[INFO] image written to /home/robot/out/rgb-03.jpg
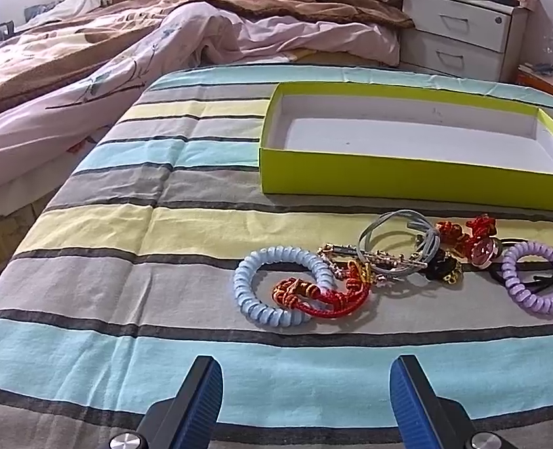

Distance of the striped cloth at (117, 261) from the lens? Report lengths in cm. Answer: 22.9 cm
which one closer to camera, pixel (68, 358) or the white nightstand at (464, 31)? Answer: pixel (68, 358)
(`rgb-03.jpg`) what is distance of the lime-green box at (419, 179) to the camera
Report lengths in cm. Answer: 26.0 cm
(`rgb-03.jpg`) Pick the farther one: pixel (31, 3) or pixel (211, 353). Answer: pixel (31, 3)
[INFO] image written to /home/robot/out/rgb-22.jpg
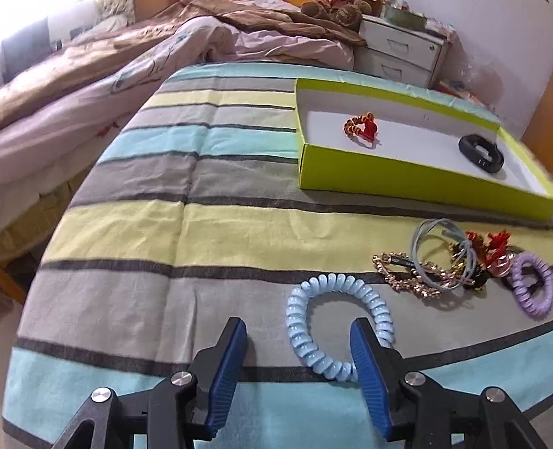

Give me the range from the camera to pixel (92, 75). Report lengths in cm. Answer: 55.7 cm
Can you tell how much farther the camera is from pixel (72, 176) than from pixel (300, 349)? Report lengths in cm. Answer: 37.0 cm
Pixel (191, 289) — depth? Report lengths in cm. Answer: 13.4 cm
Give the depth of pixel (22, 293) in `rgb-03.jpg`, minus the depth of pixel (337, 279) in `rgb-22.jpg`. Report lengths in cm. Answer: 7.0 cm
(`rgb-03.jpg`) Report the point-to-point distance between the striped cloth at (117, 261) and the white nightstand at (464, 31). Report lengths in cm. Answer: 135.7 cm
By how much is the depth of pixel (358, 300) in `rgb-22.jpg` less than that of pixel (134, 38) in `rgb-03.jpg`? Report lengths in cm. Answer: 83.3 cm
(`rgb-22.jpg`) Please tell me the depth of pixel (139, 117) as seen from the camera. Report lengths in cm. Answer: 25.7 cm
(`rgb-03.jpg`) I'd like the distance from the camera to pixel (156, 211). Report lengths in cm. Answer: 26.5 cm
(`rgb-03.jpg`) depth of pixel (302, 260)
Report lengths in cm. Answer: 22.4 cm
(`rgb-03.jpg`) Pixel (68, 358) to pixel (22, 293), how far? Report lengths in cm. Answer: 6.5 cm
